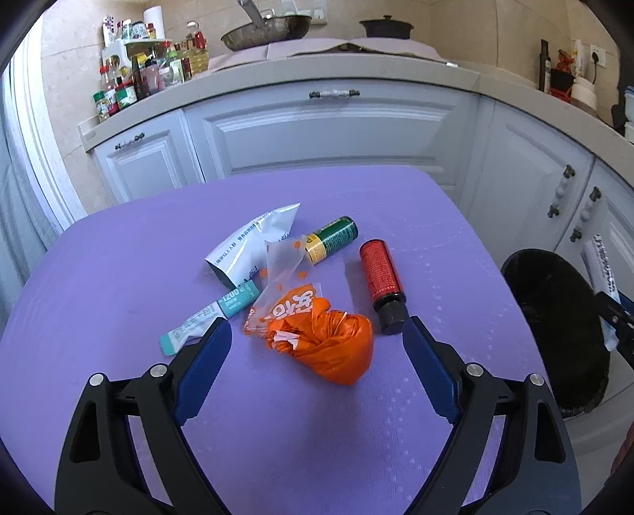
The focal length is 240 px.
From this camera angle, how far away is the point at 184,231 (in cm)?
25.2

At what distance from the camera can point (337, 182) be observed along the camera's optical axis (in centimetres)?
29.7

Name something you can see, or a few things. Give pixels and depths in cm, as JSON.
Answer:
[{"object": "purple-clothed table", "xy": [119, 257], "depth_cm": 23.2}, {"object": "crumpled orange plastic bag", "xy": [333, 340], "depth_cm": 11.5}]

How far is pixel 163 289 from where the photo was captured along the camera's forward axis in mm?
192

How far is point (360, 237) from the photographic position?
22.0 centimetres

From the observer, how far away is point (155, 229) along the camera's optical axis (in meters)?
0.265

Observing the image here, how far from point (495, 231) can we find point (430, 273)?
530 millimetres

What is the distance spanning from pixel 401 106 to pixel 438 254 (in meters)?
0.498

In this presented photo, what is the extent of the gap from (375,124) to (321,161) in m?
0.176

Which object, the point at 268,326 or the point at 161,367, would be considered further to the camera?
the point at 268,326

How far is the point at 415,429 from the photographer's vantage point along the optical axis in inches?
4.05

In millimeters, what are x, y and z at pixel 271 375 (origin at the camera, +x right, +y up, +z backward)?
(-29, -73, -136)

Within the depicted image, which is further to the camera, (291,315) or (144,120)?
(144,120)

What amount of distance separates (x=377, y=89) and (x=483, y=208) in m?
0.435

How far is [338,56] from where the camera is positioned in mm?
408

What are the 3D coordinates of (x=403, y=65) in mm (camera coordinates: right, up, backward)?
(197, 444, -414)

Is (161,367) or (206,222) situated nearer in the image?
(161,367)

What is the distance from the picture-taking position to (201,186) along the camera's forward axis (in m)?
0.329
